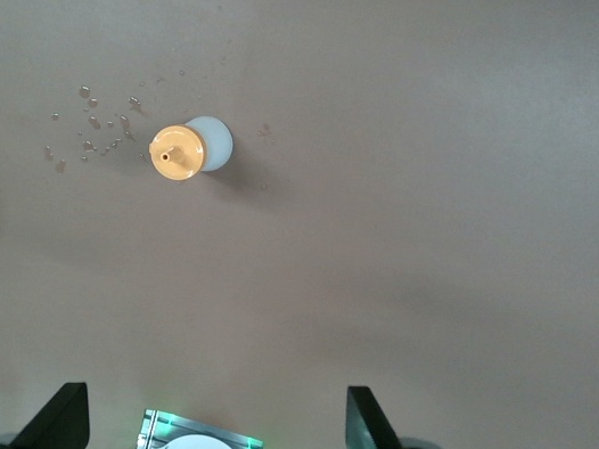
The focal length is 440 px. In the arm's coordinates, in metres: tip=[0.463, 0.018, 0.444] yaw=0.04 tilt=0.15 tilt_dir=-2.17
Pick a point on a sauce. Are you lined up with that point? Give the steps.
Sauce: pixel (188, 148)
Spot straight below the gripper: (267, 201)
Gap right in the image: about -0.071 m
Gap up in the image: about 0.078 m
Image right, in the arm's axes = (cos(yaw), sin(yaw)) = (cos(0.04), sin(0.04)) = (0.999, 0.040)
Image up, in the arm's axes = (-sin(yaw), cos(yaw)) = (-0.040, 0.999)
Move = gap right * image right + gap up * image up = -0.071 * (0.999, 0.040) + 0.078 * (-0.040, 0.999) = (-0.074, 0.075) m
New position = tip + move = (0.463, 0.018) + (-0.074, 0.075) = (0.389, 0.093) m
Length of the move = sqrt((-0.074)^2 + 0.075^2) = 0.105 m
Lined up (within 0.02 m)? 0.105 >= 0.02, so no
